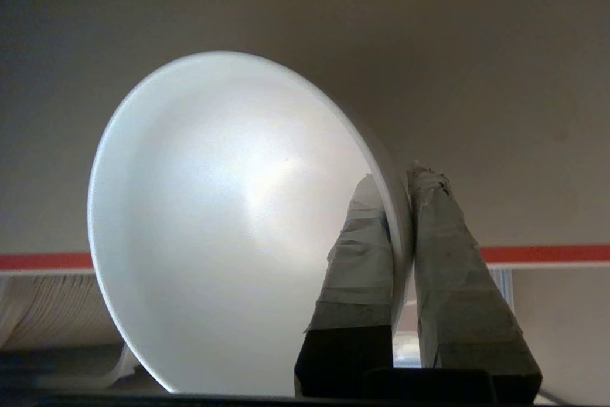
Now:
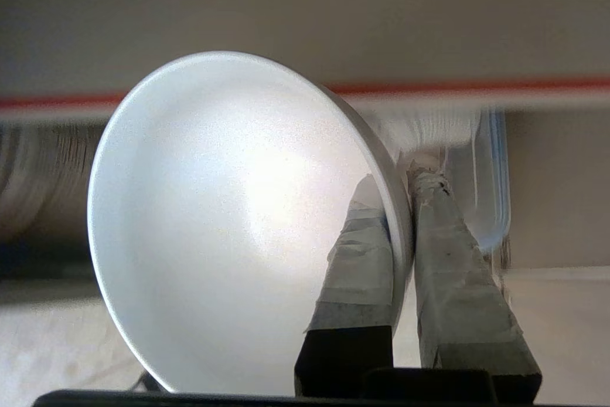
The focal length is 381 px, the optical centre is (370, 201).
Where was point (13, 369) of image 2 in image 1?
out of view
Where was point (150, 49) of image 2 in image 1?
hidden
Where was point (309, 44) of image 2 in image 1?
hidden
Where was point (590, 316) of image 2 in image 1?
out of view
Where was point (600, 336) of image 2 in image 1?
out of view
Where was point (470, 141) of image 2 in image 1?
hidden
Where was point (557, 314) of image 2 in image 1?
out of view
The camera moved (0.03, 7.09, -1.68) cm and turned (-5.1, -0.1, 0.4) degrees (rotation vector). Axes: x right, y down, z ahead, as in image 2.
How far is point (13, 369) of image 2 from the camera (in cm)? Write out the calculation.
In image 1: out of view, so can't triangulate
Estimated depth: about 68.2 cm
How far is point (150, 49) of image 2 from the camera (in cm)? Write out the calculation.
In image 1: hidden, so can't triangulate
Estimated depth: about 24.0 cm
